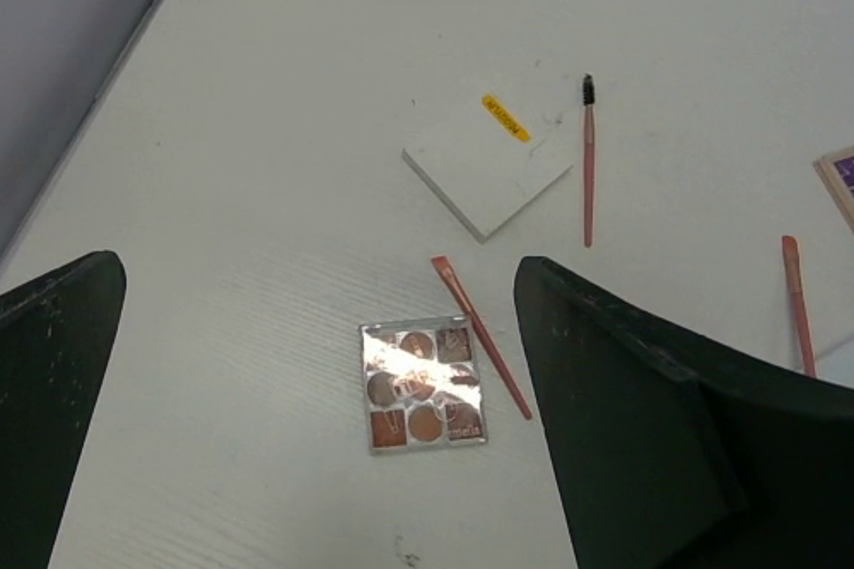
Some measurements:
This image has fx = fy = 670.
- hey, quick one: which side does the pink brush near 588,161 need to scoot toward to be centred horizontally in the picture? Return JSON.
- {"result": "left"}
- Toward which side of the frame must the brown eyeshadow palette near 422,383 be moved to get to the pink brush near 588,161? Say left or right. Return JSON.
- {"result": "right"}
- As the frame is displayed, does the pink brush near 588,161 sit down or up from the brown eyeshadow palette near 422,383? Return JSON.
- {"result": "up"}
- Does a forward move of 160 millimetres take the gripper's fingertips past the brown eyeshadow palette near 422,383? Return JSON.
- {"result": true}
